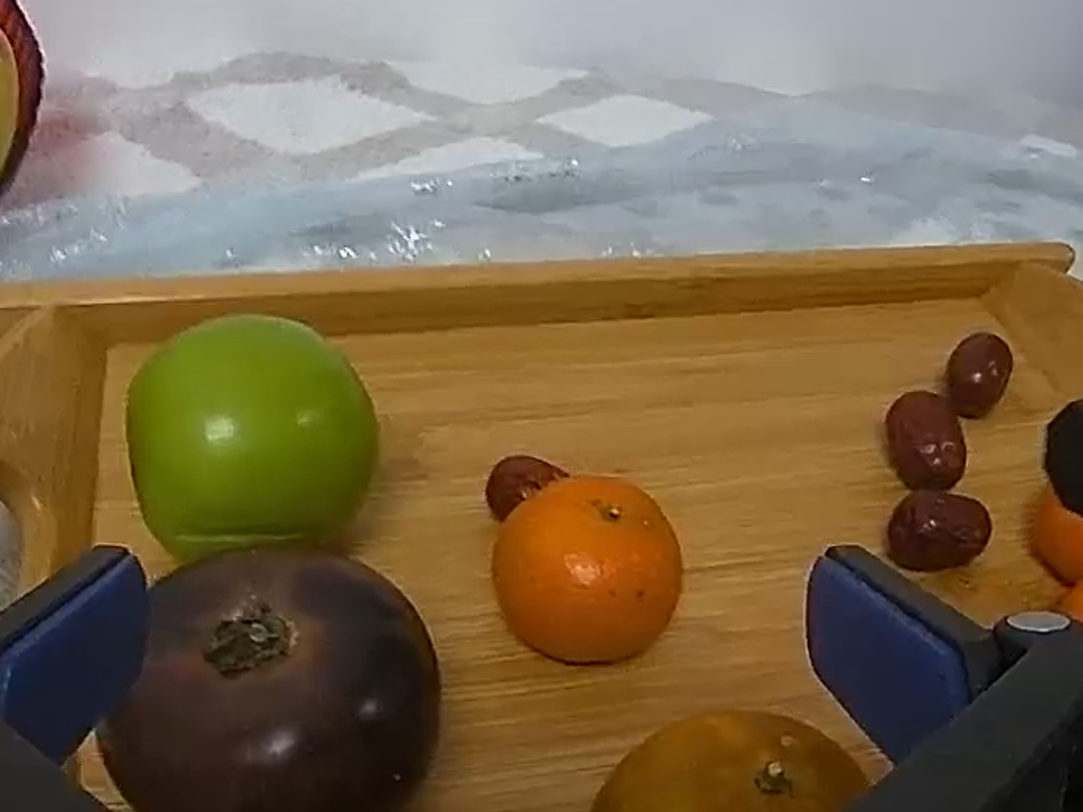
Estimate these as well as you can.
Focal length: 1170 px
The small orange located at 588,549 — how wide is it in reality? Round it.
0.04 m
